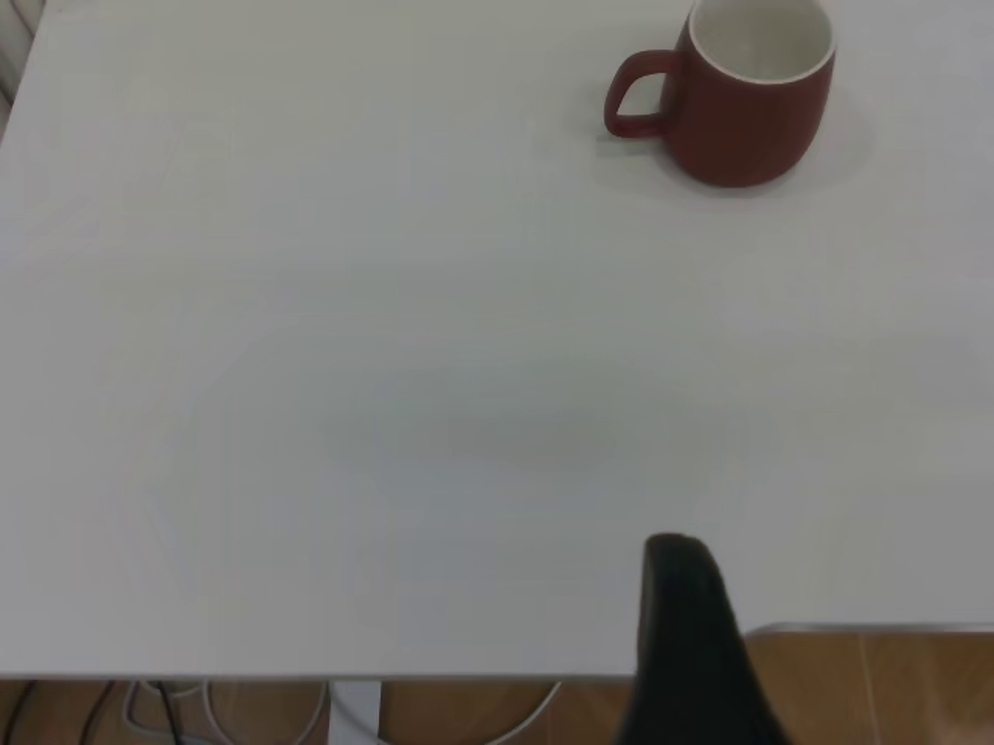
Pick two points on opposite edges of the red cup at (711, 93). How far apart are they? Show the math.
Physical span ~ 12.2 cm
Endpoints: (608, 93), (827, 93)
Span in pixels = 827 - 608 = 219 px
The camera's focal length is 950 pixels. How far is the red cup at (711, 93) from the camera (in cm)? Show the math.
Depth = focal length * physical span / span in pixels = 950 * 12.2 / 219 = 52.9 cm
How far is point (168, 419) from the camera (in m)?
0.529
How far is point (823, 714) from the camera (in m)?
1.251
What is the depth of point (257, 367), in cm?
54.1
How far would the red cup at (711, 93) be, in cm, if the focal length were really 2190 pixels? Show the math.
Depth = focal length * physical span / span in pixels = 2190 * 12.2 / 219 = 122.0 cm
